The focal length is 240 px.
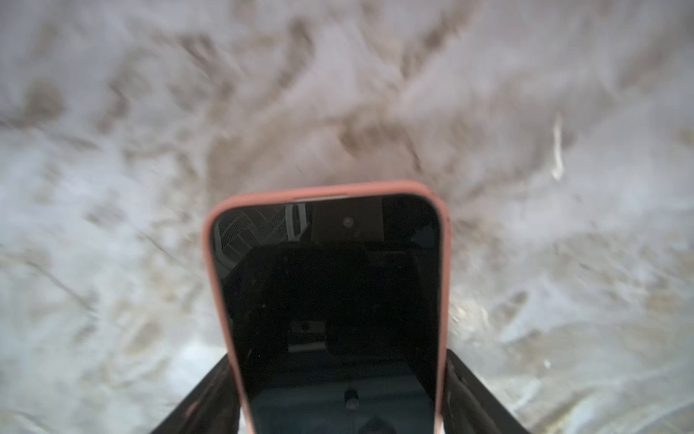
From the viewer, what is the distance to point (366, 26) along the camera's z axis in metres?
0.078

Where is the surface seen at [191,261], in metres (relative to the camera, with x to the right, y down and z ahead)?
(-0.065, 0.013, 0.105)

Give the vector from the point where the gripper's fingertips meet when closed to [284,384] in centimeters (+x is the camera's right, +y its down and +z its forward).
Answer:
(-2.0, 0.1, -0.6)

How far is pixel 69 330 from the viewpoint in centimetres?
12.1

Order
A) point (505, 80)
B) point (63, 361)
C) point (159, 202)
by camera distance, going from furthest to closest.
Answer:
1. point (63, 361)
2. point (159, 202)
3. point (505, 80)

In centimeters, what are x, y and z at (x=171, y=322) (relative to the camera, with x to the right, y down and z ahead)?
(-7.9, 4.0, 11.3)

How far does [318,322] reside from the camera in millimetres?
83

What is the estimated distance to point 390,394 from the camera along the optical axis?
8.6cm

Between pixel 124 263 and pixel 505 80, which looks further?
pixel 124 263

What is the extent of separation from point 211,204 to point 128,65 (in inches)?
2.13

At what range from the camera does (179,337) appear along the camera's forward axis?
0.115 metres

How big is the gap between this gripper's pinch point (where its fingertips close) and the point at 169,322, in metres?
0.082

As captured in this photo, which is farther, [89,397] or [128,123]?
[89,397]

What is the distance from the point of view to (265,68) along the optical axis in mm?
84

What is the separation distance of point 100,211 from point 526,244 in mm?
171

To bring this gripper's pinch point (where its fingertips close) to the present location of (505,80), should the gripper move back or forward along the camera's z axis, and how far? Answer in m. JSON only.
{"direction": "back", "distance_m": 0.017}

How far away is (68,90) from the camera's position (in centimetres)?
9.4

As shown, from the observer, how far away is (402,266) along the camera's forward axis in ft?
0.250

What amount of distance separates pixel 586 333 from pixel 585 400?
29 millimetres

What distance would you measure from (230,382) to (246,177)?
67 millimetres

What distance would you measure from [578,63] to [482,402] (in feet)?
0.320

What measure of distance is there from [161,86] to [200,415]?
102 mm

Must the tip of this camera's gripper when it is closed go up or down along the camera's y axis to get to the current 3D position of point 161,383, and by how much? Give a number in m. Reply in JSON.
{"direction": "down", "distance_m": 0.021}

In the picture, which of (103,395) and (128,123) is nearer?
(128,123)

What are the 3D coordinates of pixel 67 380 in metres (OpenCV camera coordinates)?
(-0.147, 0.075, 0.130)

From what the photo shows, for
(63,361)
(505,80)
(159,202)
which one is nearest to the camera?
(505,80)

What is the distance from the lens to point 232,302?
3.15 inches
